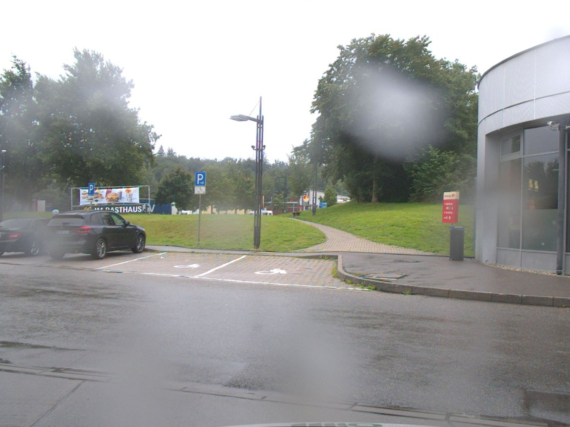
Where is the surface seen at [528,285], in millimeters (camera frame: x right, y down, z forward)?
(4678, 1330, 10889)

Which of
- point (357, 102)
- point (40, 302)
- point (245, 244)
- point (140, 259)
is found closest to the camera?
point (40, 302)

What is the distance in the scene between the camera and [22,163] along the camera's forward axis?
53.0 metres

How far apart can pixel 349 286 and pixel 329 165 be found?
44.8 meters

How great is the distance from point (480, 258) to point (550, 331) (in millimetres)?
10157

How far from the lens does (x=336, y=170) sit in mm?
49219

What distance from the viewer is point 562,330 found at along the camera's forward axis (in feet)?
25.2

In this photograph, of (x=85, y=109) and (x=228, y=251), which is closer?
(x=228, y=251)

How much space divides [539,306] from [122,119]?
46743 mm

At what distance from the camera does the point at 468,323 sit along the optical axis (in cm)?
804

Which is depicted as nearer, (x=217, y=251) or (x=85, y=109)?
(x=217, y=251)

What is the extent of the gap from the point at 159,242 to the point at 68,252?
8.53 m

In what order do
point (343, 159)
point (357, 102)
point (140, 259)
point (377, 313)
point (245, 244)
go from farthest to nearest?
point (343, 159) > point (357, 102) > point (245, 244) > point (140, 259) > point (377, 313)

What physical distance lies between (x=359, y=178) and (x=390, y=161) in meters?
3.58

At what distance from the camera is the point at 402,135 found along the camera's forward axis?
1622 inches

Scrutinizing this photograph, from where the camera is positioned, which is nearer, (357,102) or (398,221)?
(398,221)

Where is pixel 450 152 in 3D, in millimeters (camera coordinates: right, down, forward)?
(11669, -4111, 40084)

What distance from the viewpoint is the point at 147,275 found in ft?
48.7

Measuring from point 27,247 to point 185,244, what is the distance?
640cm

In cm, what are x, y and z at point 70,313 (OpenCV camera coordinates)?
(-330, 147, 901)

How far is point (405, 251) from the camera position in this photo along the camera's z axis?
782 inches

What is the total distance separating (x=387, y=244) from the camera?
75.7ft

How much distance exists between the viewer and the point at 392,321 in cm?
826
